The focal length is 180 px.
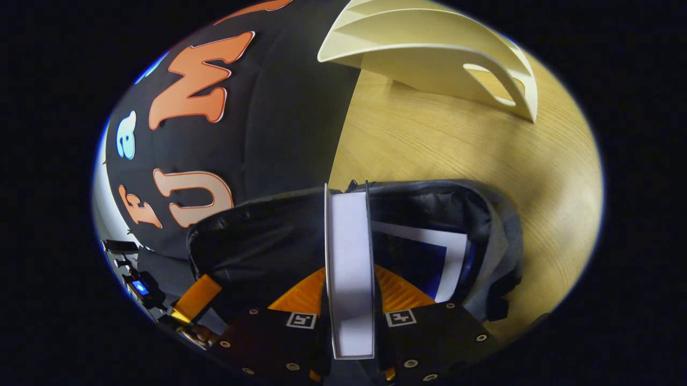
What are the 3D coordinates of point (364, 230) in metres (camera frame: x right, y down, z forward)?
(0.014, 0.027, 0.121)

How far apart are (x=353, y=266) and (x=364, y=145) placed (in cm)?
38.0

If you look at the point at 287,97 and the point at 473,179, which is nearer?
the point at 473,179

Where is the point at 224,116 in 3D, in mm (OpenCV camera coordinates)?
(-337, -258, 334)

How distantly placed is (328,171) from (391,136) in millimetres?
377

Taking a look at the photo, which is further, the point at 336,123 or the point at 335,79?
the point at 336,123

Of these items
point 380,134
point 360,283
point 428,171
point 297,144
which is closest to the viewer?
point 360,283

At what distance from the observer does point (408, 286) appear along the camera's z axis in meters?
0.10

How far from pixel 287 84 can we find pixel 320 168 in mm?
364

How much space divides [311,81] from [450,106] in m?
0.39

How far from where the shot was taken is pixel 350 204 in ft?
0.43

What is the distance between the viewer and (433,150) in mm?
229

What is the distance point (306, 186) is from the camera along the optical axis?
0.66 metres

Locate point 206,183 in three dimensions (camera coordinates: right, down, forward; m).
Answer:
(-0.466, -0.053, 0.434)

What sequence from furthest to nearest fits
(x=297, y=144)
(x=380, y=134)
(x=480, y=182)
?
(x=297, y=144)
(x=380, y=134)
(x=480, y=182)

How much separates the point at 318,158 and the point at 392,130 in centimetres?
34.1

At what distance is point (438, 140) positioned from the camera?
216mm

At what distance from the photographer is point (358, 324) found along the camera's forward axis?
8.8 cm

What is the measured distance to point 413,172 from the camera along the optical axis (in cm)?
27.2

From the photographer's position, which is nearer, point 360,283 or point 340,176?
point 360,283

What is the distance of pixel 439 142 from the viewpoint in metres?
0.21

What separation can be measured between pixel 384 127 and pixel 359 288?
35.2 cm

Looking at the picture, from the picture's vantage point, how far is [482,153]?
152mm
